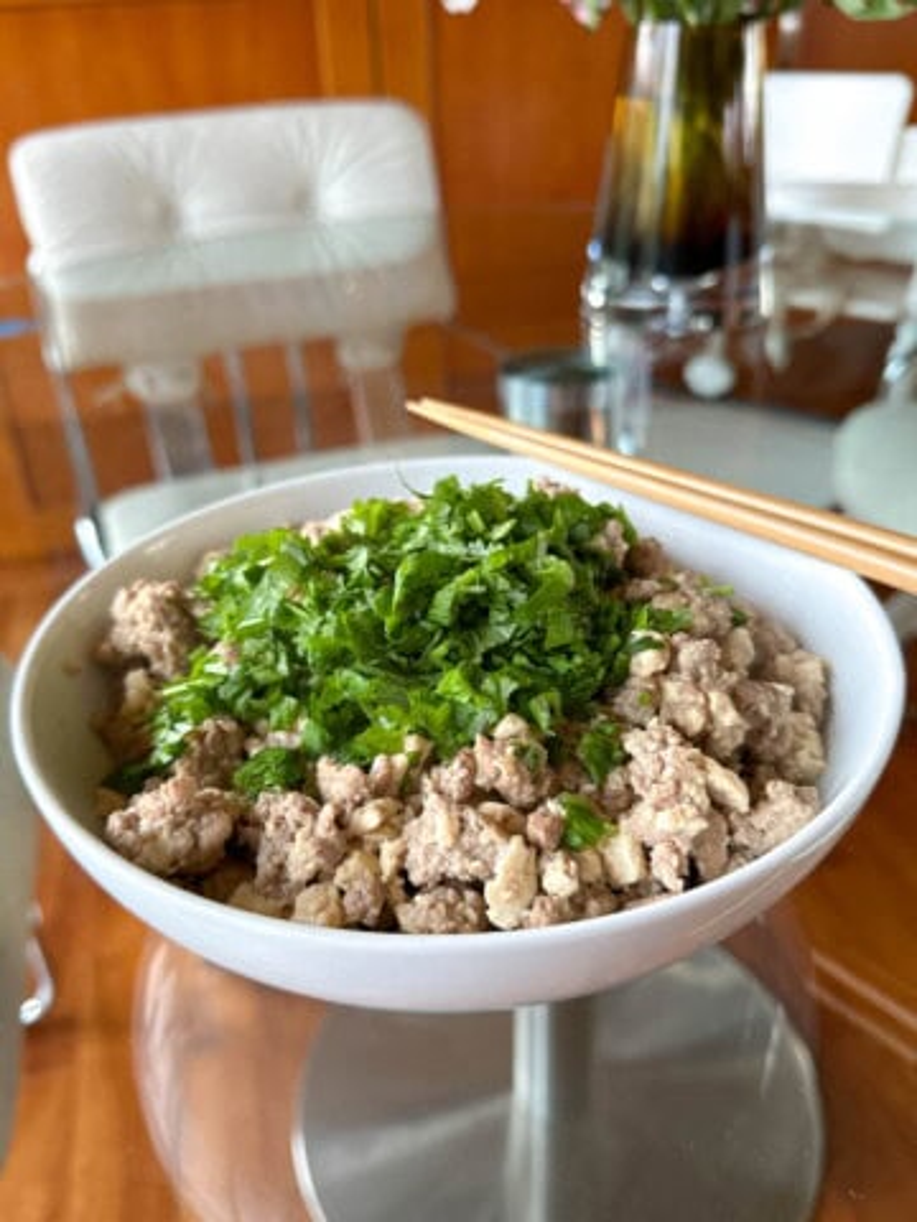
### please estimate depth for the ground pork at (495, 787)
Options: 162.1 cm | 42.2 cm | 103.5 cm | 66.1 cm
42.2 cm

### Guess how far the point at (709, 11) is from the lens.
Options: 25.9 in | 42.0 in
25.9 in

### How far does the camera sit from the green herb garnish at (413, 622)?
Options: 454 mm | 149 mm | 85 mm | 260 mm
454 mm

